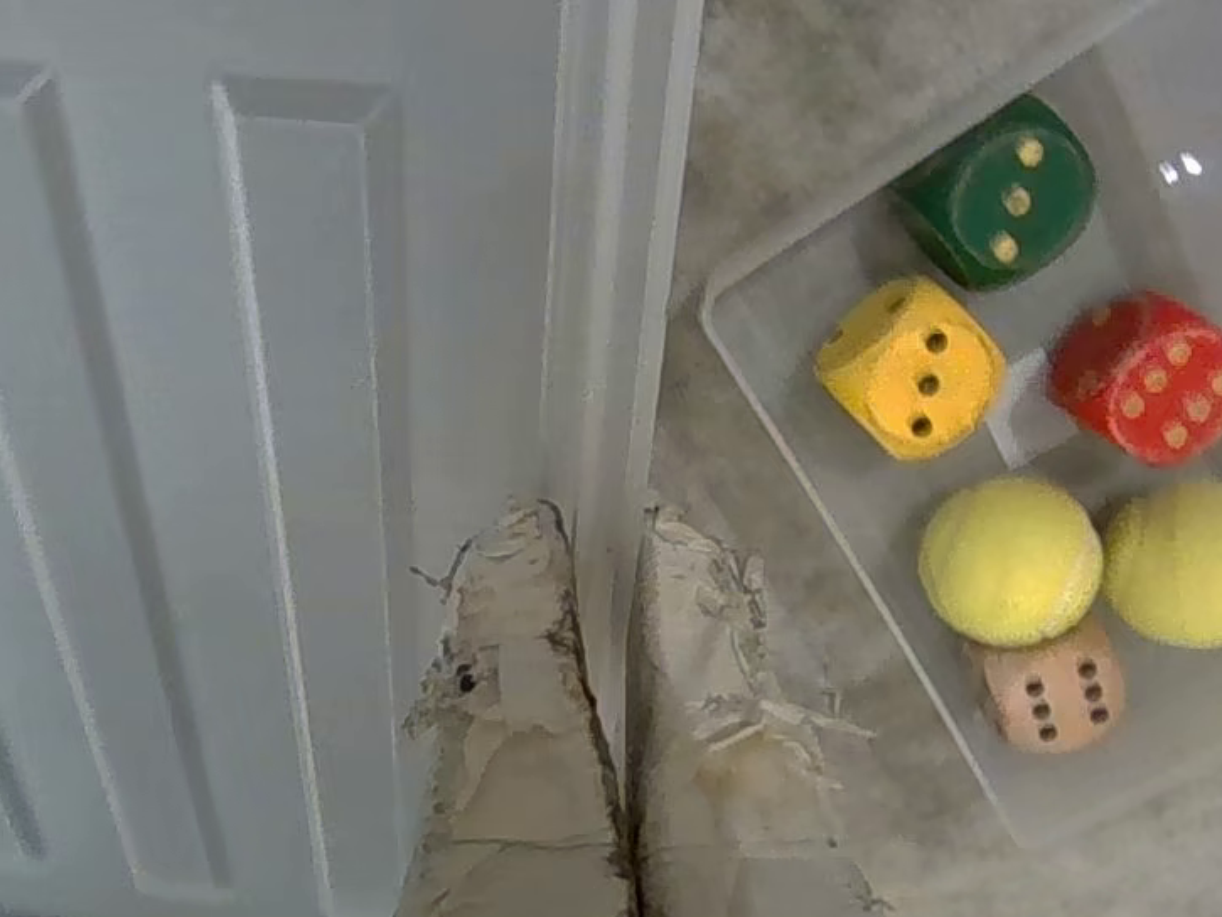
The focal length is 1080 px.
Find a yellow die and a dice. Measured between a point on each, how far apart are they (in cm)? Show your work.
Yellow die: at (907, 363), depth ≈ 37.0 cm
Dice: at (996, 198), depth ≈ 35.0 cm
Difference across the image ≈ 5.4 cm
Depth difference = 37.0 - 35.0 = 2.0 cm
Straight-line distance = sqrt(difference across the image^2 + depth difference^2) = sqrt(5.4^2 + 2.0^2) = 5.8 cm
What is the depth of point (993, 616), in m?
0.406
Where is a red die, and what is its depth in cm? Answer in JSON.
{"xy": [1146, 383], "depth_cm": 38.0}
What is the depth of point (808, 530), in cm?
44.8
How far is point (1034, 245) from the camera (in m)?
0.356
